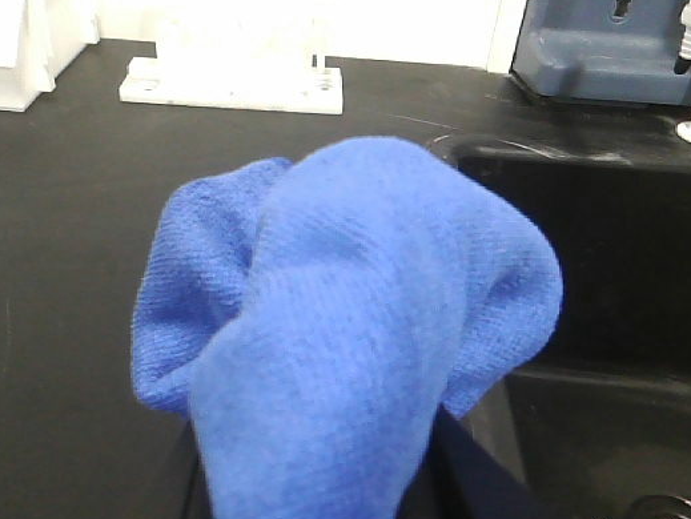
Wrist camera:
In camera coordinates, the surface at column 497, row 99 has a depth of 710 mm.
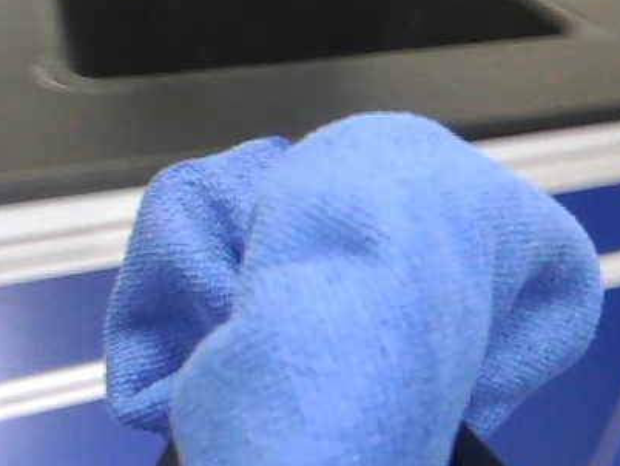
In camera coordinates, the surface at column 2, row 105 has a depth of 590 mm.
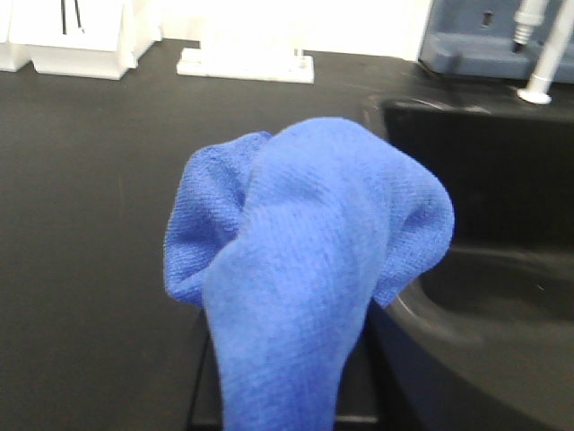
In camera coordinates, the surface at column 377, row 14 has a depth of 792 mm.
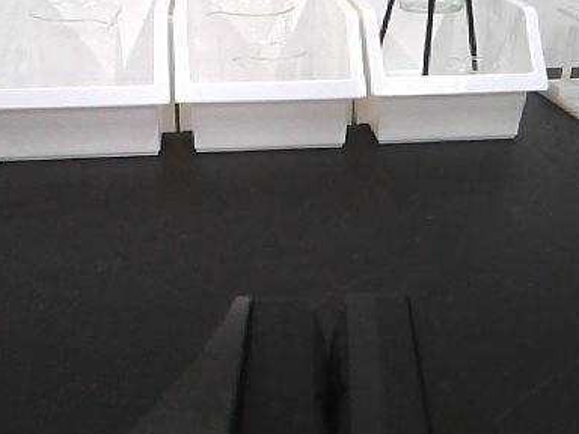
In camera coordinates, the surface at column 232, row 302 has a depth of 439 mm.
